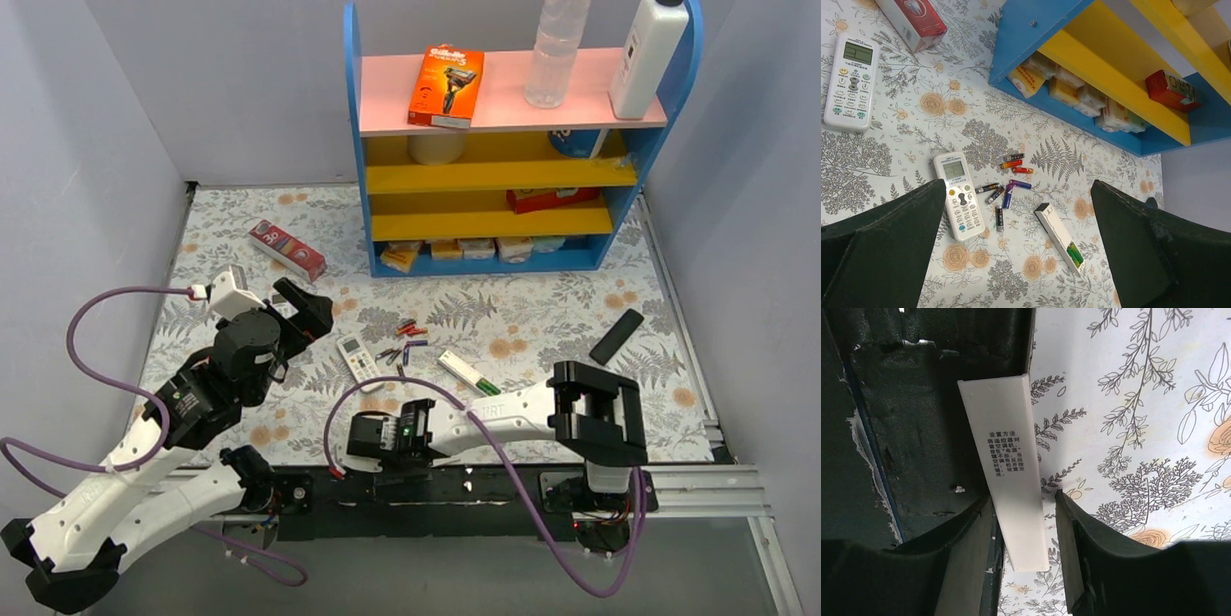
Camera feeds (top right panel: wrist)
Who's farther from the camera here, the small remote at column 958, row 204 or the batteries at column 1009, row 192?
the batteries

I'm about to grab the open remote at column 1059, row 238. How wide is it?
3.4 cm

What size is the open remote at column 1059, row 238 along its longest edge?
15.1 cm

